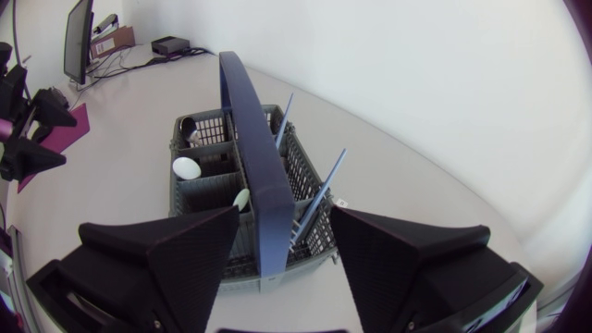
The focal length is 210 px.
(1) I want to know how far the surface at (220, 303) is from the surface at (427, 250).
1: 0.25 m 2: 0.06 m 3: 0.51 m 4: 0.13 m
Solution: 1: 0.25 m
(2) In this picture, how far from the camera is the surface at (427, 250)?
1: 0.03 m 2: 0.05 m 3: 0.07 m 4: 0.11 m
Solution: 2: 0.05 m
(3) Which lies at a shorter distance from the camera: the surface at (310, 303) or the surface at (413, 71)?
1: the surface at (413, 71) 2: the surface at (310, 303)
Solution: 2: the surface at (310, 303)
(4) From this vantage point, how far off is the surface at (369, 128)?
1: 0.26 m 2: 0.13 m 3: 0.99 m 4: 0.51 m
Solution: 4: 0.51 m
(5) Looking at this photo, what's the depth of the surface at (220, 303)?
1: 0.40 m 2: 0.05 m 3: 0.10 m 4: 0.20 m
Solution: 4: 0.20 m
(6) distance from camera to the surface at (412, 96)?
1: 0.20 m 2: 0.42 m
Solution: 2: 0.42 m
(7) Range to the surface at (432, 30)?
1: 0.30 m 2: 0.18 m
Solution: 1: 0.30 m
